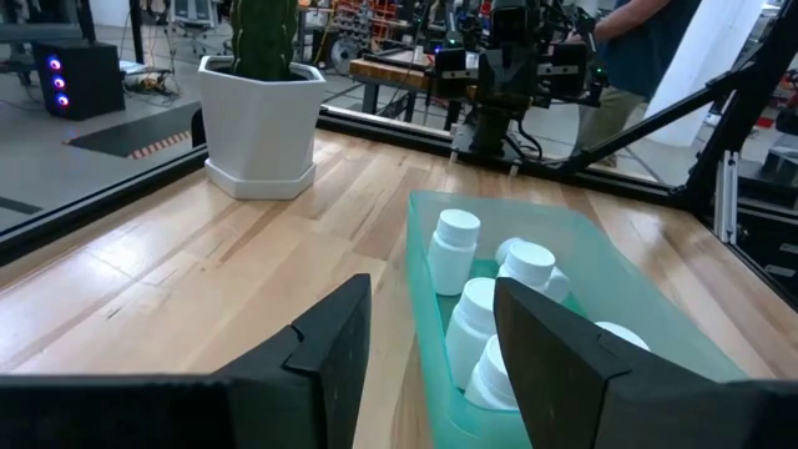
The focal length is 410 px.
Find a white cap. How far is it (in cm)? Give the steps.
Pixel: (458, 222)
Edges: (437, 227), (479, 227)
Size in pixels = 479 - 437 = 42 px
True size ≈ 3.6 cm
Distance from the camera = focal length · true size / size in pixels = 410 · 3.6 / 42 = 35.1 cm
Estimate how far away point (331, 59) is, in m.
5.588
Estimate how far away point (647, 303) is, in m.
0.314
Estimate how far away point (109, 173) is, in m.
2.286
